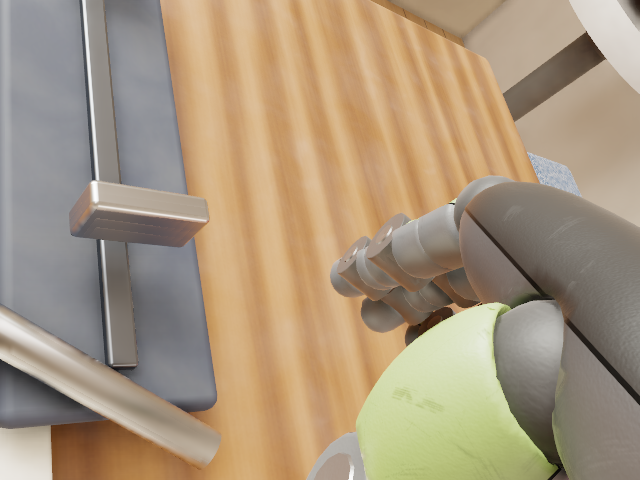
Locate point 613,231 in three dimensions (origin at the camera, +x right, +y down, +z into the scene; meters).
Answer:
(0.046, -0.001, 0.094)

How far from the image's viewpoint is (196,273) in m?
0.32

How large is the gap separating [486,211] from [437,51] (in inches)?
25.60

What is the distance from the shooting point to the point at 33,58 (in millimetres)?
314

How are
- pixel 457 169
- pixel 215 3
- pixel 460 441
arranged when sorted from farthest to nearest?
pixel 457 169
pixel 215 3
pixel 460 441

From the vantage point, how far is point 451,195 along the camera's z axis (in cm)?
58.6

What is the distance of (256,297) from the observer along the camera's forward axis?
37.6 cm

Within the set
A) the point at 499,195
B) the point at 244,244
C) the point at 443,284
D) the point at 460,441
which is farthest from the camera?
the point at 244,244

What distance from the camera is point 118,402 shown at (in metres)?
0.24

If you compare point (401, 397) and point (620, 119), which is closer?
point (401, 397)

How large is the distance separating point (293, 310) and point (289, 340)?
22 millimetres

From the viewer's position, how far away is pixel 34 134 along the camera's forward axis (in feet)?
0.97

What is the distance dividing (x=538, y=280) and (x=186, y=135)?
1.117ft

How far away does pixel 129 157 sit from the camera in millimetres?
324

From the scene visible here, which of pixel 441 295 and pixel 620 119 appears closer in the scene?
pixel 441 295

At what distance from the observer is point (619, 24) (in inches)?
58.88

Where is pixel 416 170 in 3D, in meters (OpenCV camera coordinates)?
(0.092, -0.066, 0.566)

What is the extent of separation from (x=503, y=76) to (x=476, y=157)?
208.5 centimetres

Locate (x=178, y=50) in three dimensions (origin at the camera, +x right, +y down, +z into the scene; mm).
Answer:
(-103, -139, 434)

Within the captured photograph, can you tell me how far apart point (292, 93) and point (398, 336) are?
0.716 feet

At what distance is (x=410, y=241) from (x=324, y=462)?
0.217 feet

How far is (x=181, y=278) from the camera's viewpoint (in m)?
0.31

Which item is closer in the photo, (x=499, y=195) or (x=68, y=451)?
(x=499, y=195)
